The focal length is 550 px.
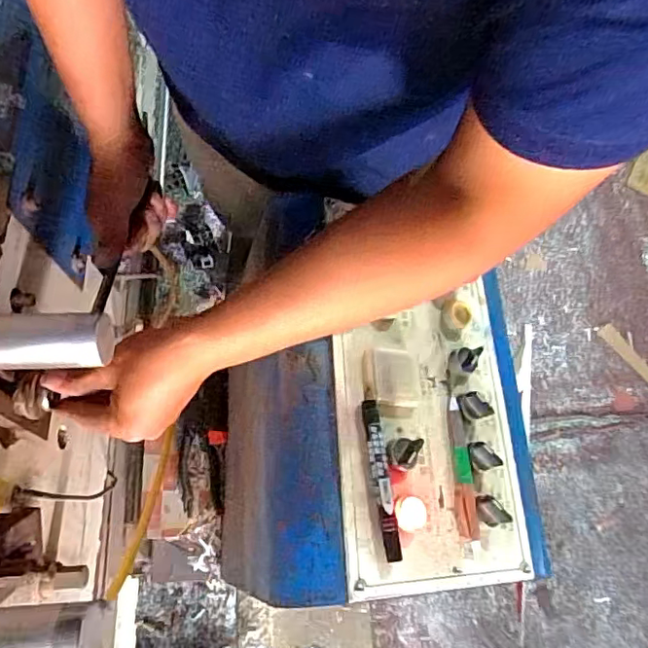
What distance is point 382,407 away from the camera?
47.4cm

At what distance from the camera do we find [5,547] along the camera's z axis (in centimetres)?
42.5

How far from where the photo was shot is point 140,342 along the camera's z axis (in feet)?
1.35

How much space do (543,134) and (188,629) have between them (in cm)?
126.3

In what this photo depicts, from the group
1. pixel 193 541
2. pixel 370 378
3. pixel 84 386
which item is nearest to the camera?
pixel 84 386

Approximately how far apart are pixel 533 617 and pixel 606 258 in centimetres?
102.6

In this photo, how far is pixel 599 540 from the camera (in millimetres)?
1294

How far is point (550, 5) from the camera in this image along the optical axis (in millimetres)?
215

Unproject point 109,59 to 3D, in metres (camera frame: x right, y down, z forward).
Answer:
(-0.184, -0.227, 0.469)

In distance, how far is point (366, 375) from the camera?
48.6 cm

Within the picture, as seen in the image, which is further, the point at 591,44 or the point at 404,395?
the point at 404,395

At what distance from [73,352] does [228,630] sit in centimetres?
106.3

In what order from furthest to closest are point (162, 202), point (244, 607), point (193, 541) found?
point (244, 607) → point (193, 541) → point (162, 202)

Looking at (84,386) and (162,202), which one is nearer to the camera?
(84,386)

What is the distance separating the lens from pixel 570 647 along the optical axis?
1.22 meters

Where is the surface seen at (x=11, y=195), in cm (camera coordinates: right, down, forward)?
(-27.7, -11.4, 48.3)

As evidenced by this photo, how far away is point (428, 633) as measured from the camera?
1.22m

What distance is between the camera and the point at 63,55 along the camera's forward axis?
458 mm

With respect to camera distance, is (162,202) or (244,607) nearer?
(162,202)

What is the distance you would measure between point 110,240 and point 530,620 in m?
1.24

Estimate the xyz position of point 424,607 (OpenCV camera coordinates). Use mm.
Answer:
(228, 641, 1236)

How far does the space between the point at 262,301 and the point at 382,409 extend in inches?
6.02

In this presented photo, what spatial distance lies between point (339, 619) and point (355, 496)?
940mm
